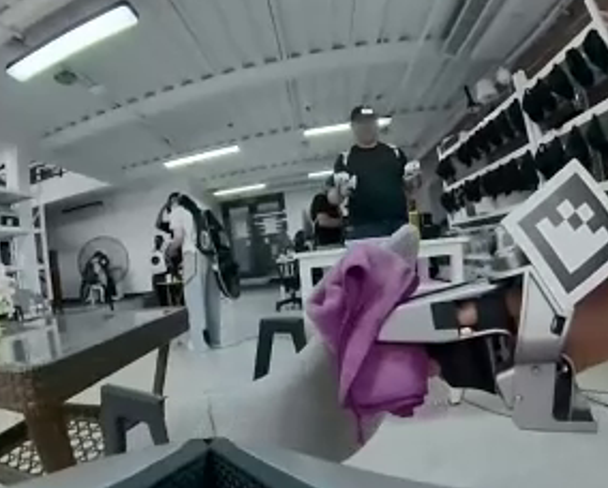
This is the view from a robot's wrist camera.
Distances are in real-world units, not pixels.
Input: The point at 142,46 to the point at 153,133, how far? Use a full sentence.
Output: The Euclidean distance from the point at 142,46 to the point at 153,133 measures 6.5 feet.
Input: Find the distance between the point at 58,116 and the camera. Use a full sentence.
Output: The point at 58,116 appears at a camera distance of 10.5 feet.
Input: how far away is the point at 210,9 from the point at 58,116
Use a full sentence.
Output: The Euclidean distance from the point at 58,116 to the point at 210,9 measures 8.0 feet.
